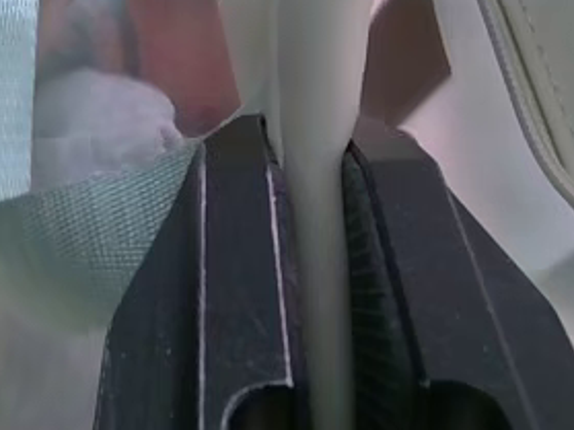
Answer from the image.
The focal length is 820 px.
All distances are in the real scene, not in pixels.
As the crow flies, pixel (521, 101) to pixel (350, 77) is 1.9 in.
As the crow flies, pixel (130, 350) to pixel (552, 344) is 1.3 in.
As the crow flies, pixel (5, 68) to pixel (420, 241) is 3.7 in.
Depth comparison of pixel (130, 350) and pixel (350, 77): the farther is pixel (350, 77).
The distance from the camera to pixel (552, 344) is 2.5 in.
